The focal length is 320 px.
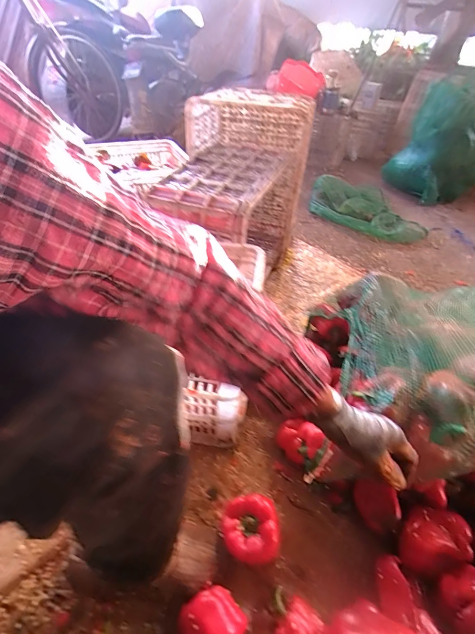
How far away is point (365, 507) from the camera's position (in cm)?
58.3

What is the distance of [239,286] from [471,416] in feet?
1.44

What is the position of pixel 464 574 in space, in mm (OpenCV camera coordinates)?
(360, 409, 507)

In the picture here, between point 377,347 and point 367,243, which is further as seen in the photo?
point 367,243

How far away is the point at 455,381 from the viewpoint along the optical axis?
1.765ft

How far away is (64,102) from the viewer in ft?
2.70

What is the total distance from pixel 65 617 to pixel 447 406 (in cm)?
67.4

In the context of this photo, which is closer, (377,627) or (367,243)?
(377,627)

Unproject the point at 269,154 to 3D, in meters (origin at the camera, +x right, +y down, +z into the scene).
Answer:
(0.108, -0.543, 1.070)

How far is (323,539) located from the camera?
1.897ft

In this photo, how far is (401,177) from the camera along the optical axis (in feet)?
6.87

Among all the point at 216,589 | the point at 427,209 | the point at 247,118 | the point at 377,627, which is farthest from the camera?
the point at 427,209

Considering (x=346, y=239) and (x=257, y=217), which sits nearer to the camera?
(x=257, y=217)

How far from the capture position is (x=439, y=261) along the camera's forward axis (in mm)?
1421

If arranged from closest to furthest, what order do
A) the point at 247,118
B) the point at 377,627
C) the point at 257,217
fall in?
the point at 377,627 → the point at 247,118 → the point at 257,217

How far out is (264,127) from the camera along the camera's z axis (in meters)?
1.17

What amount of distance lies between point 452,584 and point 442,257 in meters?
1.31

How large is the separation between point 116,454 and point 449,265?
63.65 inches

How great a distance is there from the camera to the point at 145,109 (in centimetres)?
120.5

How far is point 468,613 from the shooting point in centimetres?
47.0

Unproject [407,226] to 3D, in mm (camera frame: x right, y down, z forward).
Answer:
(810, -433, 1521)

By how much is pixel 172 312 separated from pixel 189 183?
0.71 metres

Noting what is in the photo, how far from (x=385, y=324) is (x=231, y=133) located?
1.00m
